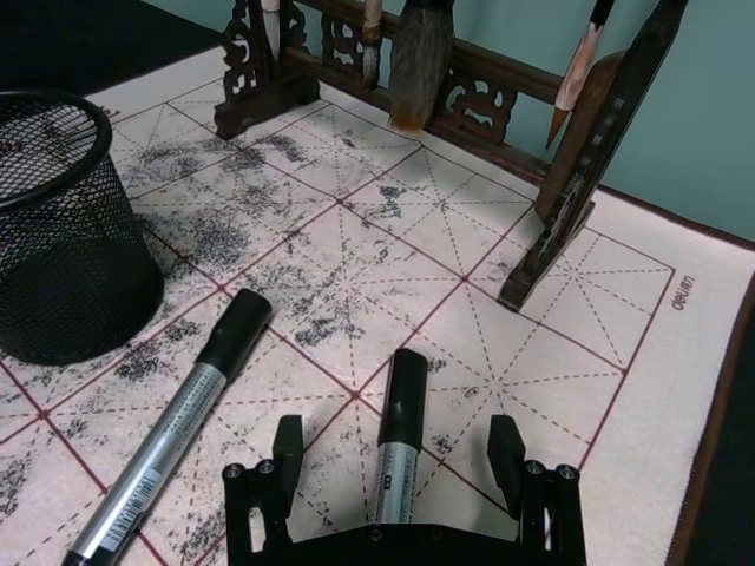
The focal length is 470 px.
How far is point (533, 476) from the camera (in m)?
0.135
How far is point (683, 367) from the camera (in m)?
0.246
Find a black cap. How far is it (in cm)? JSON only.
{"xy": [402, 421], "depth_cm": 19.9}
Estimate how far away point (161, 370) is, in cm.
22.7
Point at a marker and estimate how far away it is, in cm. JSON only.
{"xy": [221, 360], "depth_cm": 21.6}
